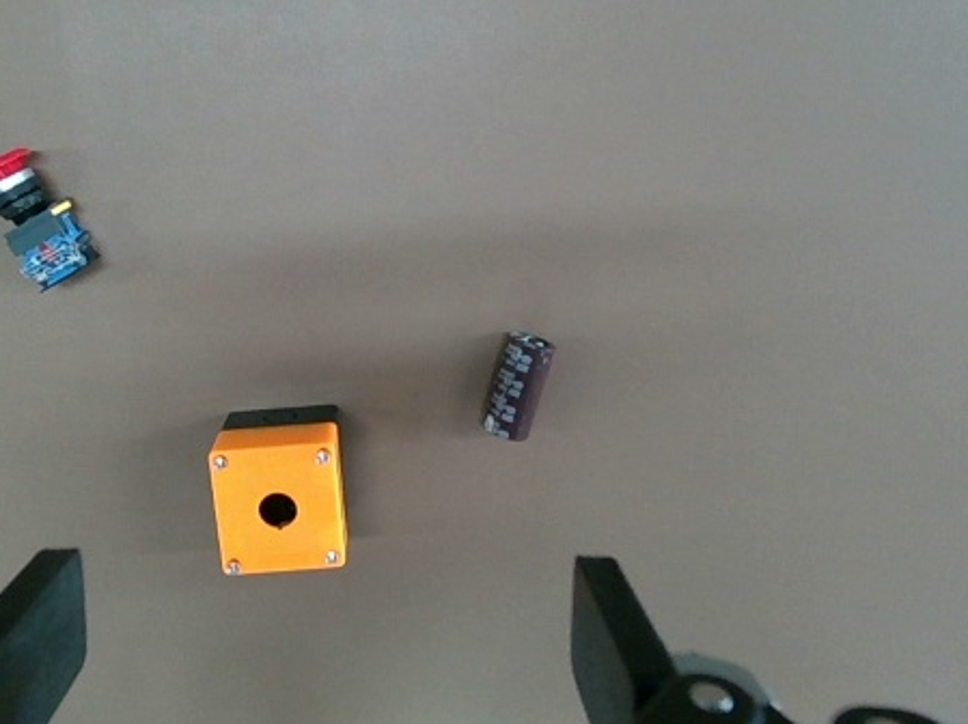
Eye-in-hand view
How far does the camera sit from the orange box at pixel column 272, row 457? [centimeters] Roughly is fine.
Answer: 47 centimeters.
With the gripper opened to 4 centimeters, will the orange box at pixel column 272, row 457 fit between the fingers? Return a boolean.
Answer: False
